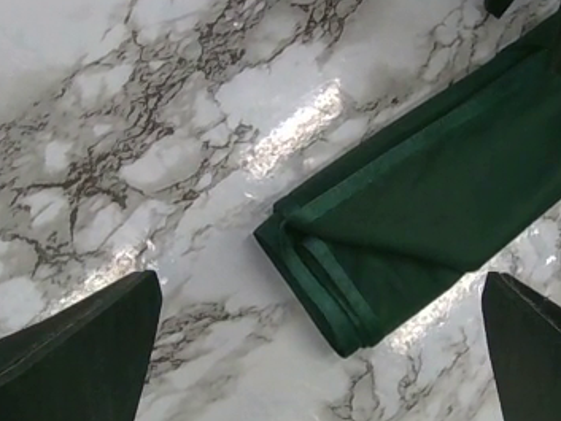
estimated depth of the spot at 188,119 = 313 mm
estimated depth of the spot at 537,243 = 340 mm
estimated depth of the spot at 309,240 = 288 mm
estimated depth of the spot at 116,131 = 307 mm
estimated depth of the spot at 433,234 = 305 mm
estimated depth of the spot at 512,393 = 122 mm
